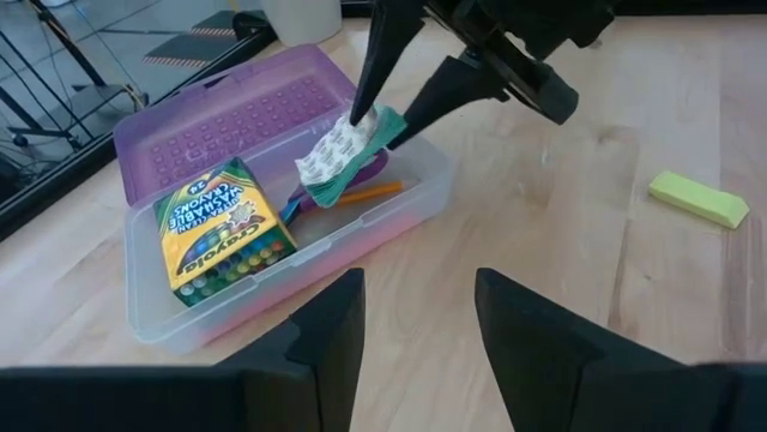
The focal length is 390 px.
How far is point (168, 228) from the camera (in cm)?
25.7
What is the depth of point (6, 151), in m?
2.465
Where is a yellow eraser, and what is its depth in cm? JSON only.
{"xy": [714, 204], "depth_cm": 22.9}
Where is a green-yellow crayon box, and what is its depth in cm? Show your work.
Position in the image: (224, 235)
Edge pixels: (164, 260), (268, 202)
Size in the image = sqrt((268 - 164)^2 + (260 - 202)^2) = 119 px
Physical size ≈ 7.2 cm
Depth = focal length * physical size / size in the image = 390 * 7.2 / 119 = 23.6 cm
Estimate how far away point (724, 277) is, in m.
0.203
